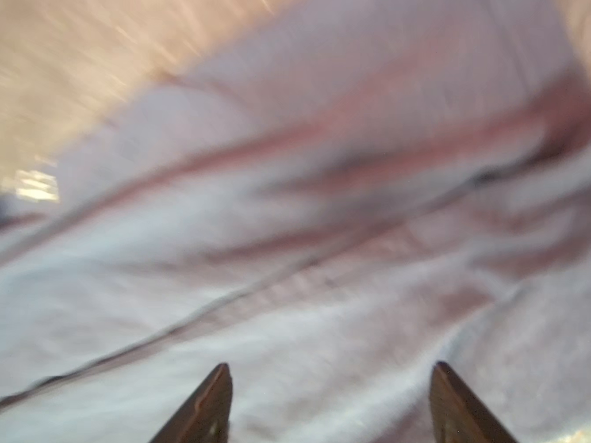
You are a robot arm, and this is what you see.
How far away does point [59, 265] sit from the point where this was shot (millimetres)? 203 mm
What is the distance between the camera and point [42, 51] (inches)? 8.1 in
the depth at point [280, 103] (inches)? 6.5 in
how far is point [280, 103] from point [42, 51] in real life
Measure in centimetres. 16.4 cm
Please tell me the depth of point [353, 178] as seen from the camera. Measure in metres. 0.154 m
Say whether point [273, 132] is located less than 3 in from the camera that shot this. No
